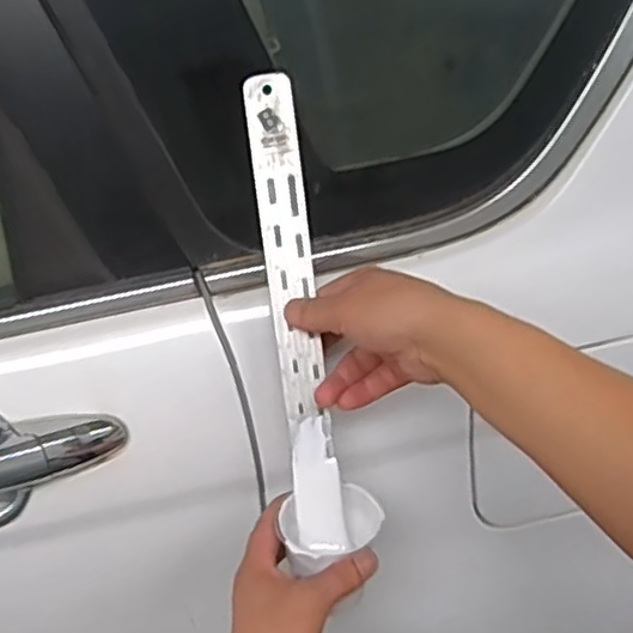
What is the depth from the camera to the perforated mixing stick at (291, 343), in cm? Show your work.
Opposite edges: (267, 73), (325, 560)
Actual size across the line of sight ≈ 34.8 cm
Size in the image = sqrt((325 - 267)^2 + (560 - 73)^2) = 490 px
Focal length ≈ 750 px
Distance from the camera = focal length * actual size / size in the image = 750 * 34.8 / 490 = 53.3 cm
